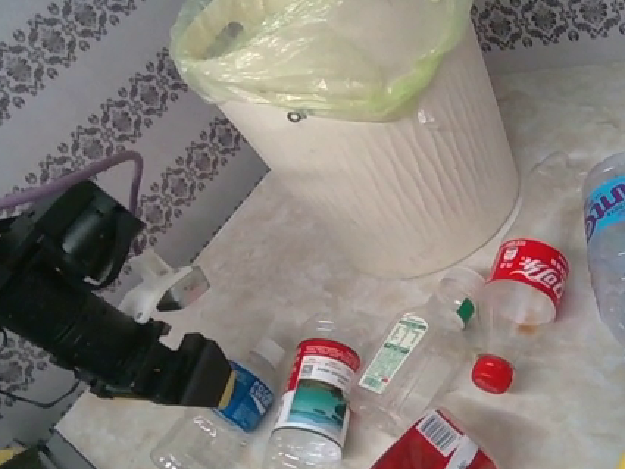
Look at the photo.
How far back from the lens is pixel <569, 210>, in centimetres? No need to be exact.
It's roughly 55 centimetres from the lens.
Is pixel <371, 90> at a shallower depth than pixel <233, 325>? Yes or no?
yes
Pixel <368, 375> or pixel <55, 37>, farther from camera?
Pixel <55, 37> is the more distant one.
